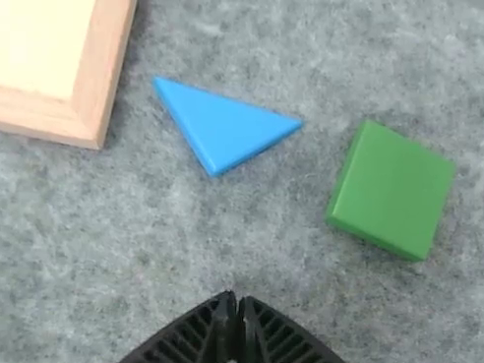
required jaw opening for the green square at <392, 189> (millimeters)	36
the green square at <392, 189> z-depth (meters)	0.143
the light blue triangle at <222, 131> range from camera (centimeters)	13.5
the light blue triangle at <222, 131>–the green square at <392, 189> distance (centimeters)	5.7
